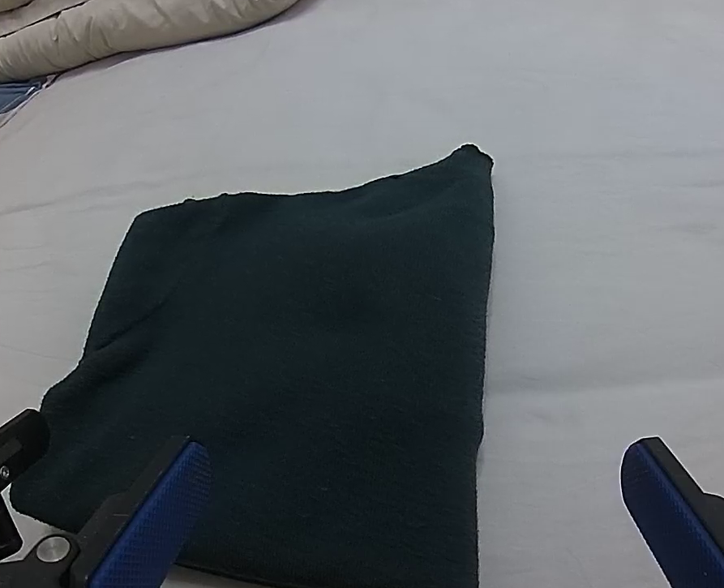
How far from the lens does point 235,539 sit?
0.205 m

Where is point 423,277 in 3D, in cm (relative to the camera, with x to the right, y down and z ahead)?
(3.3, -0.9, 26.7)

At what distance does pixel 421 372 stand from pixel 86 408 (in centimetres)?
19.1

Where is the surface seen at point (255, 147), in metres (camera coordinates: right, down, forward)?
(-0.108, -0.146, 0.483)

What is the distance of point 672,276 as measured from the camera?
0.292m

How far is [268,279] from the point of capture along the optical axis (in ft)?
0.971

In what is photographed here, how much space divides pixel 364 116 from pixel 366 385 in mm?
337

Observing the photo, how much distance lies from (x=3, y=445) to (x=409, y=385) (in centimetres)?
18.1

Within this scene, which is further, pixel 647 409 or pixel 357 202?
pixel 357 202

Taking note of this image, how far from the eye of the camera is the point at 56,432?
0.243 metres

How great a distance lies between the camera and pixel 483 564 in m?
0.206

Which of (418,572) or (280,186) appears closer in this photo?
(418,572)

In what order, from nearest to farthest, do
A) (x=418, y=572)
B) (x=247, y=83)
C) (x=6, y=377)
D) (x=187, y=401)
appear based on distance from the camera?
(x=418, y=572) → (x=187, y=401) → (x=6, y=377) → (x=247, y=83)

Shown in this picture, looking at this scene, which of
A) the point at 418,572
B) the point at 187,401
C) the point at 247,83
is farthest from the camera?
the point at 247,83

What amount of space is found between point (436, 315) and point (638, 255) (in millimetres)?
166

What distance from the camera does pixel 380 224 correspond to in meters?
0.310

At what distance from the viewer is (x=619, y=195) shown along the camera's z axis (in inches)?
13.89

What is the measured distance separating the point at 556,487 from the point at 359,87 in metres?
0.465

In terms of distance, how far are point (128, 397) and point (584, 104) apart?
0.473 m

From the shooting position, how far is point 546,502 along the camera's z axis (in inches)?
8.62

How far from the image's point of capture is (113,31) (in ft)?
2.535

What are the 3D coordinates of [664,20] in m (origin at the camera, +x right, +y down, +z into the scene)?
(0.456, -0.433, 0.594)

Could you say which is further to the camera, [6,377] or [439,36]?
[439,36]
